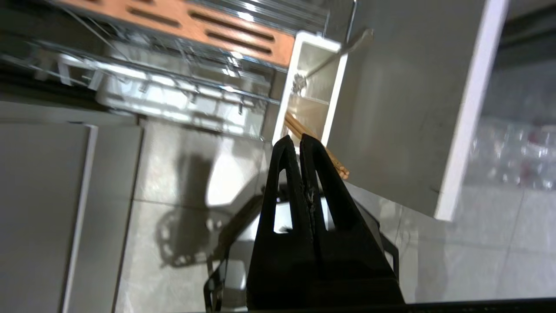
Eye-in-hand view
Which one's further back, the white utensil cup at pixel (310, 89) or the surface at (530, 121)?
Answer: the surface at (530, 121)
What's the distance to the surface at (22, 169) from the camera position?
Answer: 34.0 cm
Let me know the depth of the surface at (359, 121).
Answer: 38.2 cm
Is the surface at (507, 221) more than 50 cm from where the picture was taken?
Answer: yes
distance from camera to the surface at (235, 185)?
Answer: 95.3 cm
